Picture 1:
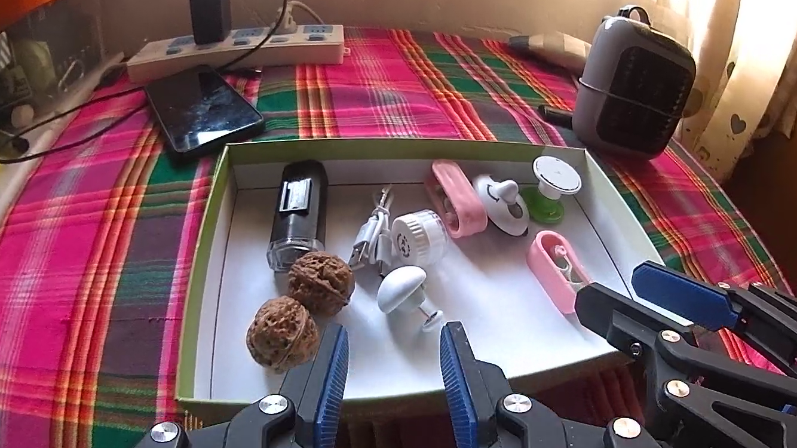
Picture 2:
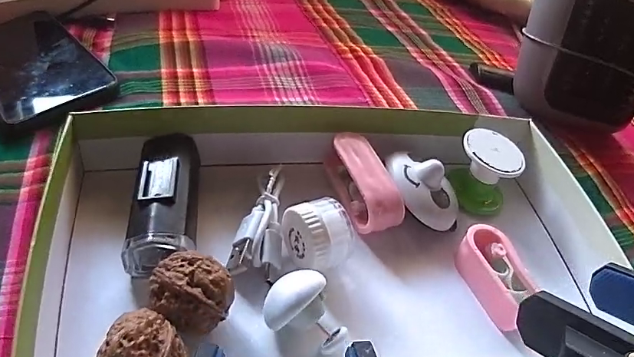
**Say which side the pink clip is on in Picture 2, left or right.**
right

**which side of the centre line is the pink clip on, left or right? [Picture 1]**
right

